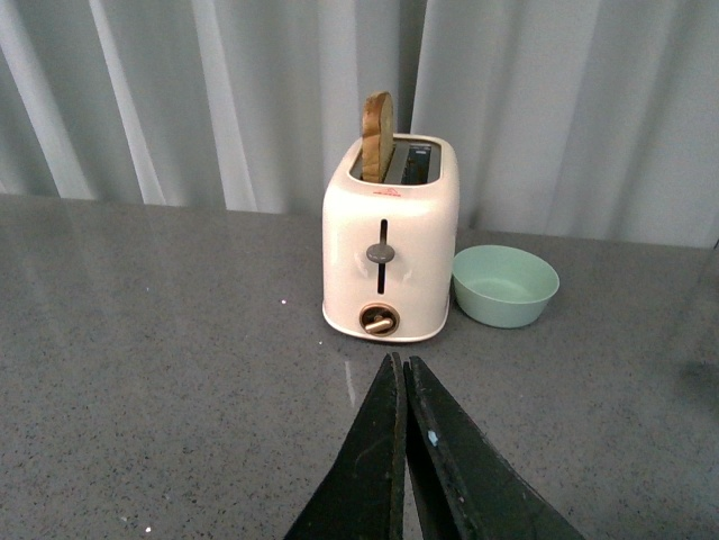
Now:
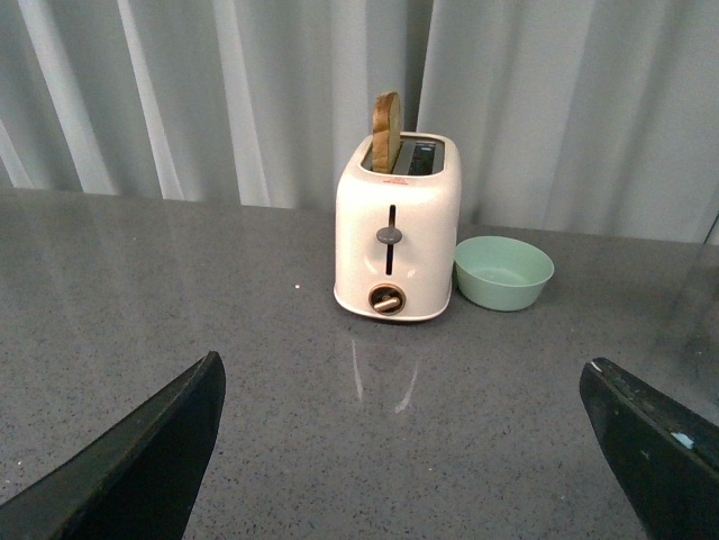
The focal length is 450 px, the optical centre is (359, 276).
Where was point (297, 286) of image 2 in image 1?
[283, 301]
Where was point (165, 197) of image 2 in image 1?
[146, 202]
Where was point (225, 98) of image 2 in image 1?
[206, 97]
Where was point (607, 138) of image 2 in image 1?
[613, 139]
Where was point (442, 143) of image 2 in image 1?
[438, 146]
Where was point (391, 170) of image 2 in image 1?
[383, 177]
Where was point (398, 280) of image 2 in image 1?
[391, 300]
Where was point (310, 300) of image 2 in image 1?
[297, 318]
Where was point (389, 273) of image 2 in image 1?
[381, 293]
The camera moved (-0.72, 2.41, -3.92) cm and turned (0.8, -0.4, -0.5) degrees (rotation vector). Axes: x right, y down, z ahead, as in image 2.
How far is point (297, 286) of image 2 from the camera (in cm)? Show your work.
Match in image 1: (283, 301)
Lens distortion: small
Without the rotation = (283, 301) rotated by (-0.8, 0.4, 0.5) degrees = (286, 307)
Disparity in y = 307 - 286 = 21 px
Pixels from centre = 307 - 276 = 31 px
Depth = (focal length * move down - pixels from centre * move ahead) / disparity = (450 * 2.41 - 31 * (-3.92)) / 21 = (1084.5 - (-121.52)) / 21 = 1206.02 / 21 = 57.4 cm
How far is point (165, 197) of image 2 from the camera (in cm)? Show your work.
Match in image 1: (146, 202)
Lens distortion: small
Without the rotation = (146, 202) rotated by (-0.8, 0.4, 0.5) degrees = (151, 207)
Disparity in x = 151 - 165 = -14 px
Pixels from centre = 151 - 359 = -208 px
Depth = (focal length * move right - pixels from centre * move ahead) / disparity = (450 * (-0.72) - (-208) * (-3.92)) / (-14) = (-324 - 815.36) / (-14) = -1139.36 / (-14) = 81.4 cm
